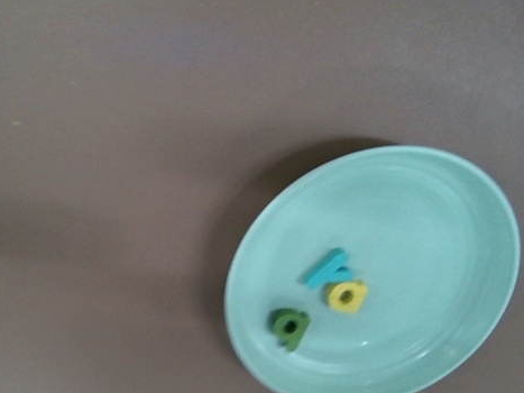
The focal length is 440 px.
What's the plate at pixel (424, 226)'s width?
19.7 cm or so.

